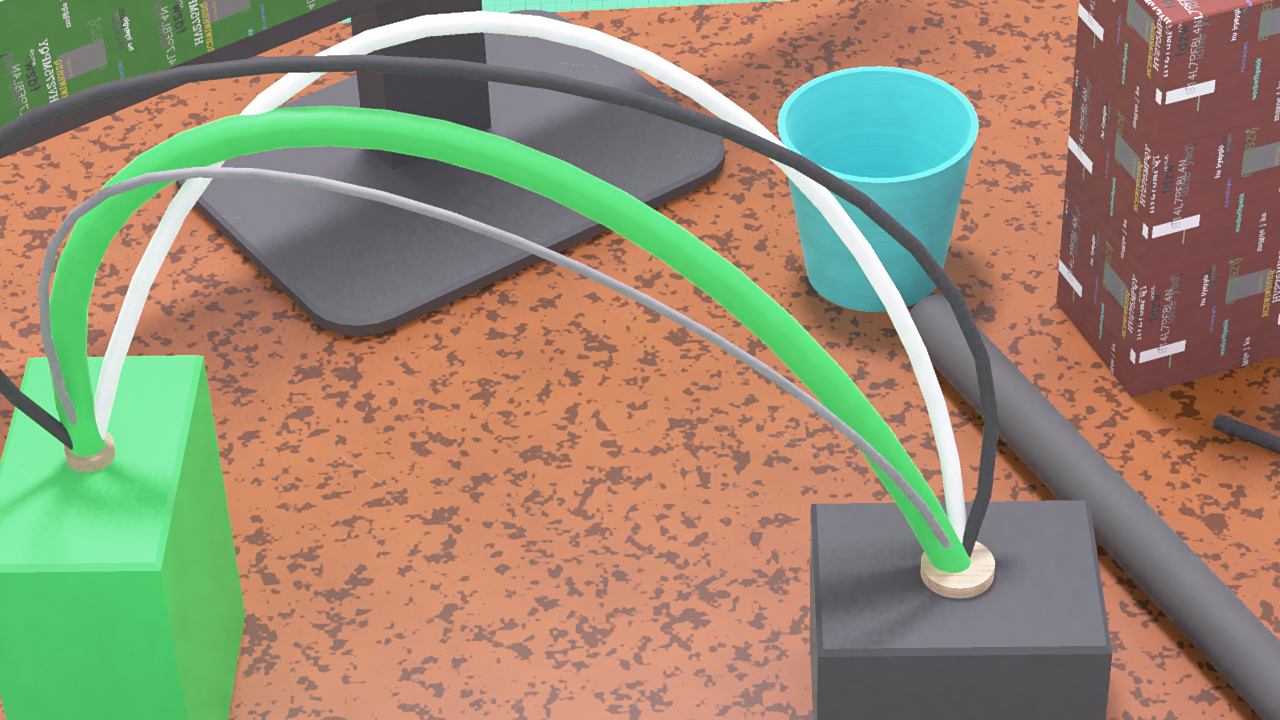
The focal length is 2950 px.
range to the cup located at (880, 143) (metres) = 1.31
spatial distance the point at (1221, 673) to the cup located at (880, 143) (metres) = 0.32
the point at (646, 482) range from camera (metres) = 1.21
